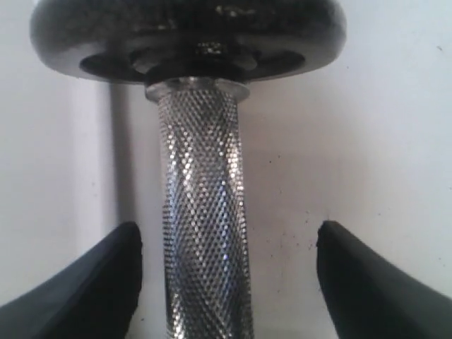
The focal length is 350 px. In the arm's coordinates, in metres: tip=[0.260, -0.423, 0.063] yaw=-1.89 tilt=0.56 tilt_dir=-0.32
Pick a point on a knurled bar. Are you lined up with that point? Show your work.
Knurled bar: at (201, 212)
Spot straight below the gripper: (229, 246)
Gap right in the image ~ -0.009 m
Gap up in the image ~ 0.010 m
Image right, in the arm's axes = (cos(yaw), sin(yaw)) = (cos(-1.89), sin(-1.89)) = (-0.314, -0.949)
Image up, in the arm's axes = (-sin(yaw), cos(yaw)) = (0.949, -0.314)
Move = gap right * image right + gap up * image up = -0.009 * (-0.314, -0.949) + 0.010 * (0.949, -0.314) = (0.012, 0.005) m
New position = tip + move = (0.260, -0.423) + (0.012, 0.005) = (0.272, -0.418) m
Distance to move = sqrt(0.012**2 + 0.005**2) = 0.013 m
Lined up (within 0.02 m)? 0.013 < 0.02, so yes
